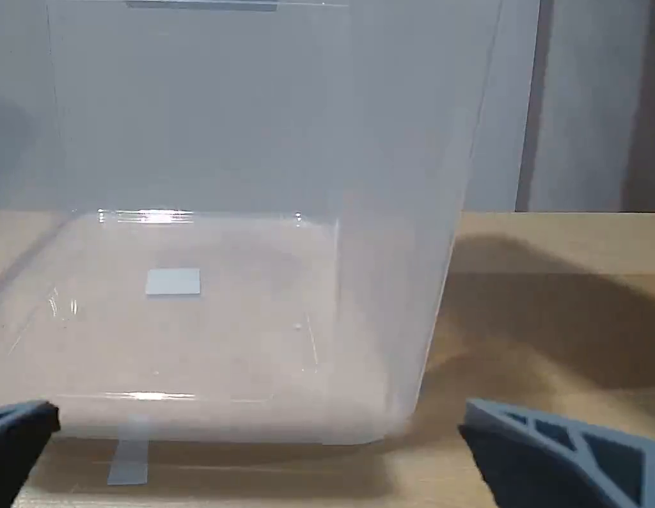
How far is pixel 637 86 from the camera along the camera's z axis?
176.9 centimetres

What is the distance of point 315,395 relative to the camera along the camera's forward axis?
0.244m

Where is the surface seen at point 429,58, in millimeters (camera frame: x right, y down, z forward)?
(34, -63, 200)

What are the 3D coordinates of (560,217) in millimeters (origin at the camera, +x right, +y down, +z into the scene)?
(236, -36, 632)

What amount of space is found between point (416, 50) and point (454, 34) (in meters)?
0.014

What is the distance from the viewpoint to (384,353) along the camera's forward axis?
0.243m

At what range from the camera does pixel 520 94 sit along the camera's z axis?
1481 millimetres

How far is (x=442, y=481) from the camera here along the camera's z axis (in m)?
0.243

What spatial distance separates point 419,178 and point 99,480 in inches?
6.41

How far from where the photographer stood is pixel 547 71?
1.694 metres

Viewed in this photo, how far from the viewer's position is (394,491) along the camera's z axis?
0.772 feet

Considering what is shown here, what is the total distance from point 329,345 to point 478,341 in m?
0.149

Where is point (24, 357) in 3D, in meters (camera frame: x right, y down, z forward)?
(-0.118, 0.041, 0.232)

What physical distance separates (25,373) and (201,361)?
7.0 centimetres

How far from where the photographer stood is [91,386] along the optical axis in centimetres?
23.4

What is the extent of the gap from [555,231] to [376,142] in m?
0.419

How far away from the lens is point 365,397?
9.74 inches

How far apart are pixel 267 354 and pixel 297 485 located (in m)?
0.051
